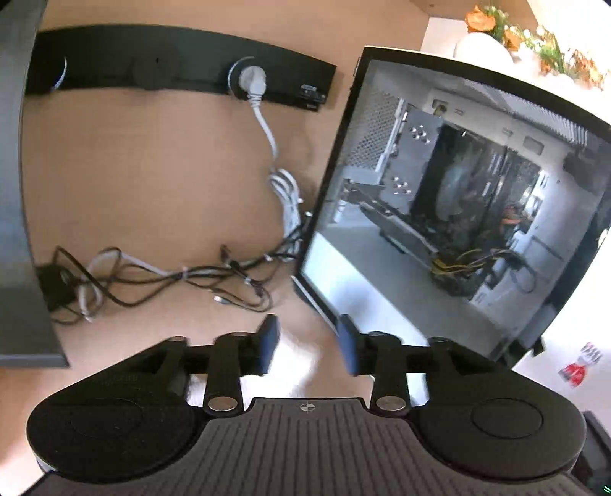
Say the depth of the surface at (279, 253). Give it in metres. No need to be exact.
roughly 0.52 metres

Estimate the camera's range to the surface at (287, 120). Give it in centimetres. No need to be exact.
roughly 41 centimetres

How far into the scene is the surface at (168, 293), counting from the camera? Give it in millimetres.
roughly 404 millimetres

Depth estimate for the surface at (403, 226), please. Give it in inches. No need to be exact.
roughly 14 inches

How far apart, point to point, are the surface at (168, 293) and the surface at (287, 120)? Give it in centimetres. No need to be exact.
roughly 32 centimetres

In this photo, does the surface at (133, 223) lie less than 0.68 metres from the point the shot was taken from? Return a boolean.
true

